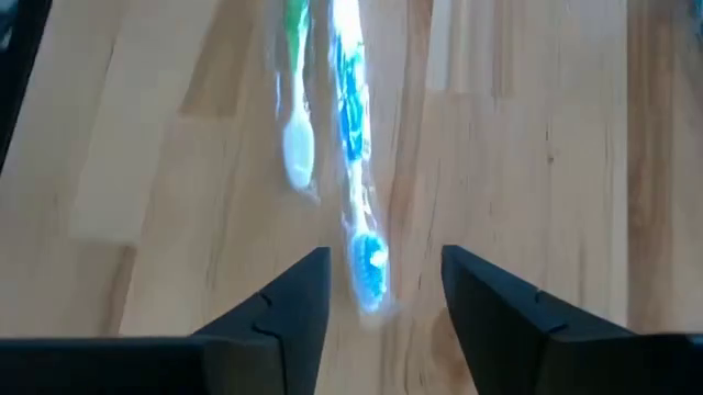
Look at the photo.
tip-to-toothbrush at pixel 299,137 offset:
1.5 in left, 0.9 in up and 2.6 in forward
